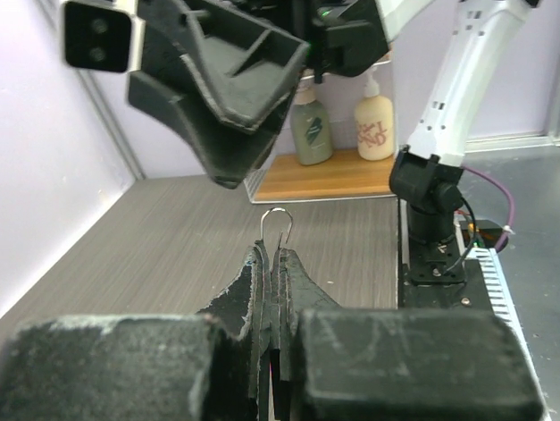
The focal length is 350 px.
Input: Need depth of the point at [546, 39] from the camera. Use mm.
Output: 613 millimetres
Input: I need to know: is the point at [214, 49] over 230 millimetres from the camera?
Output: No
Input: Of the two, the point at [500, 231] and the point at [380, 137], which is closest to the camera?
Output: The point at [500, 231]
